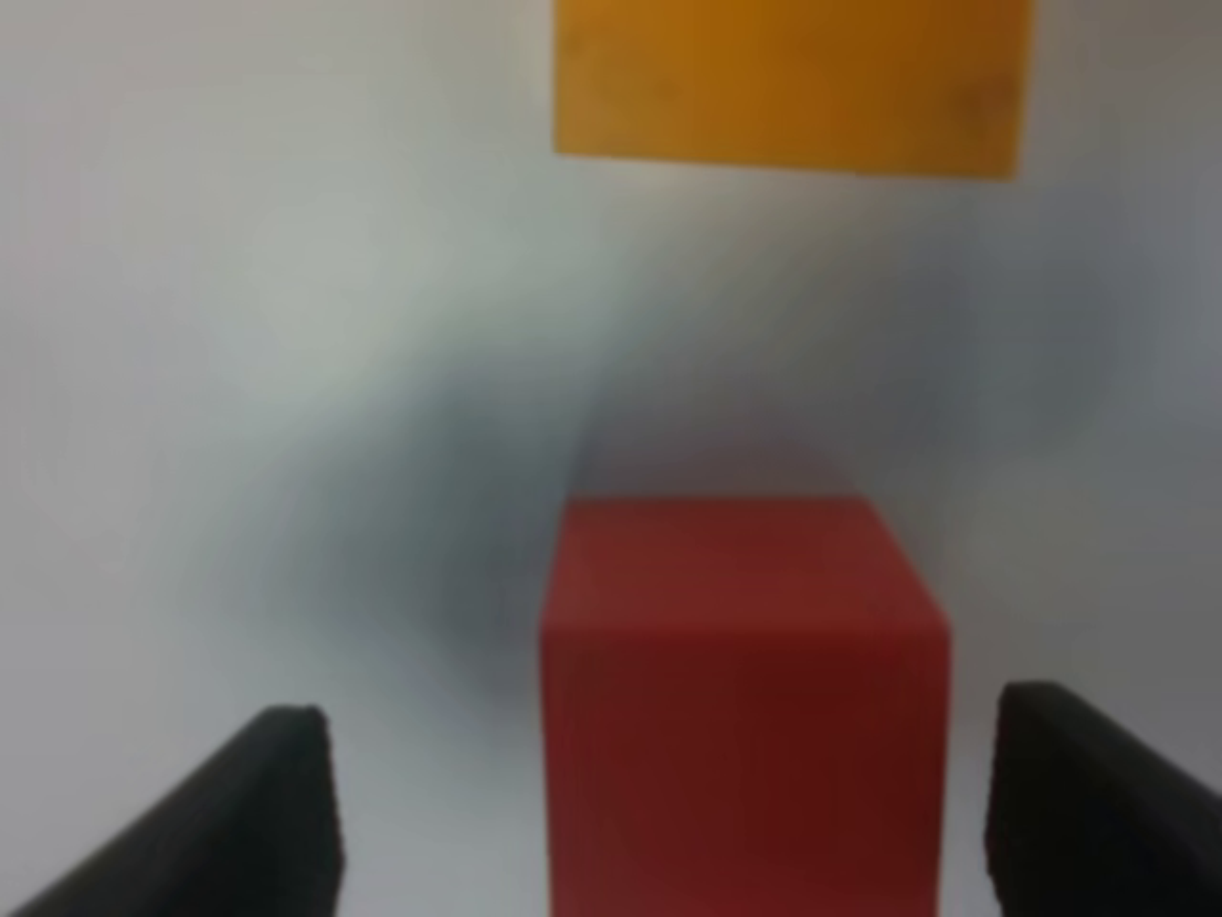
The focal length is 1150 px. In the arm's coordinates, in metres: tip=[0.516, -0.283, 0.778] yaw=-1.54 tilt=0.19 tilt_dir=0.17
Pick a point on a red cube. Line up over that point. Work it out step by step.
Red cube: at (745, 698)
Where the gripper would land: (651, 761)
Offset right in the picture ≈ 0.008 m
Offset up in the picture ≈ 0.013 m
Picture right, in the arm's axes = (cos(yaw), sin(yaw)) = (cos(-1.54), sin(-1.54)) = (0.031, -1.000)
Picture up, in the arm's axes = (-sin(yaw), cos(yaw)) = (1.000, 0.031)
Move = offset right * picture right + offset up * picture up = 0.008 * (0.031, -1.000) + 0.013 * (1.000, 0.031) = (0.013, -0.008) m
Goal = tip + move = (0.516, -0.283) + (0.013, -0.008) = (0.529, -0.291) m
Length of the move = sqrt(0.013^2 + (-0.008)^2) = 0.015 m
Lined up already (within 0.02 m)? 0.015 < 0.02, so yes
